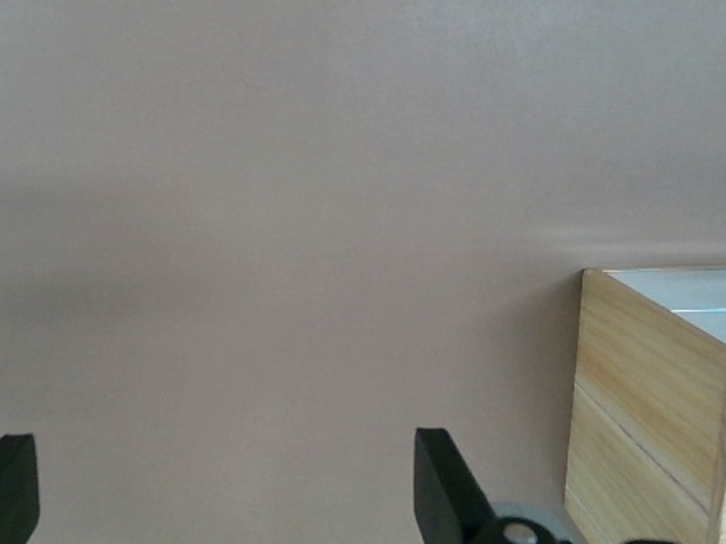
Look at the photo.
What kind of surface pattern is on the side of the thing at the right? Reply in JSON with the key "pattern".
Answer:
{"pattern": "wood grain"}
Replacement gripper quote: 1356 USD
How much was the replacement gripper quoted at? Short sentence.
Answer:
The replacement gripper was quoted at 1356 USD.
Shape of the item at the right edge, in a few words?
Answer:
Boxy, with straight edges
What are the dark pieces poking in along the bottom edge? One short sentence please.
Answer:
They look like the black fingers of the gripper itself.
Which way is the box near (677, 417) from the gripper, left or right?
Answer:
right
